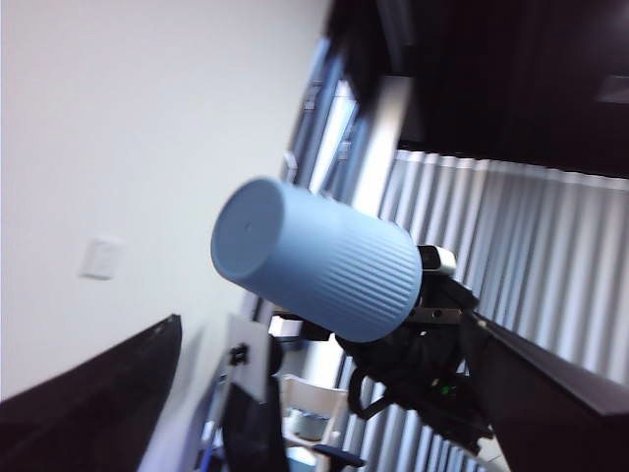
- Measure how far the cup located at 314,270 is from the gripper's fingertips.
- Around 10.5 cm, I'd say.
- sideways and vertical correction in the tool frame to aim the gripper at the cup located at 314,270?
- It's 0.4 cm left and 2.9 cm down in the gripper's frame.
